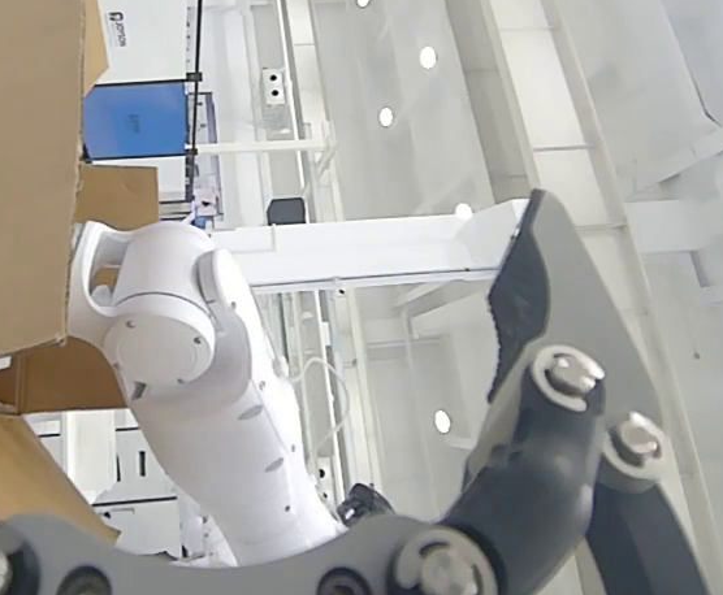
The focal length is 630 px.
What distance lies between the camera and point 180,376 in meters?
0.42

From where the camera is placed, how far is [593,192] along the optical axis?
5174 millimetres

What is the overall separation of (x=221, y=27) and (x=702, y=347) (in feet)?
17.05

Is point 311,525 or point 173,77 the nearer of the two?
point 311,525

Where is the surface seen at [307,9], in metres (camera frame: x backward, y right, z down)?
(-6.739, -0.528, -3.269)

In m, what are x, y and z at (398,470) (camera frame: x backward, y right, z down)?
(-6.766, 0.326, 1.662)

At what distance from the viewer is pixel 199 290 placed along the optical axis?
0.43 metres

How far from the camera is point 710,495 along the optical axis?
5108 mm

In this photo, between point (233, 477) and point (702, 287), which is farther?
point (702, 287)

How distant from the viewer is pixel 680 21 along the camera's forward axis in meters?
4.41

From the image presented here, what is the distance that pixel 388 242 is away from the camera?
5.37 metres

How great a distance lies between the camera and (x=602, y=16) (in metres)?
4.86

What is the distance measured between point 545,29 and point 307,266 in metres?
2.77

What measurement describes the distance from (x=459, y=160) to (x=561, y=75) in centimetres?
114.3

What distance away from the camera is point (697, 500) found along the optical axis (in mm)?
5071

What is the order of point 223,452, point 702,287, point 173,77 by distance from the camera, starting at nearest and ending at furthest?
point 223,452 < point 173,77 < point 702,287

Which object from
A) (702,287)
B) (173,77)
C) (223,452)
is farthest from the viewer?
(702,287)

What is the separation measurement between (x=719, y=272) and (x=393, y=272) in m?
2.21

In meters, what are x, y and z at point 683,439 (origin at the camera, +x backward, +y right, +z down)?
(-5.073, 2.181, 0.945)

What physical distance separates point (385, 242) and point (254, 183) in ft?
6.71

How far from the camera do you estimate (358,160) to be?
6.95 m

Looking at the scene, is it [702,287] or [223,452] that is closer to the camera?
[223,452]

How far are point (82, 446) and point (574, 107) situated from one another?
4.61m
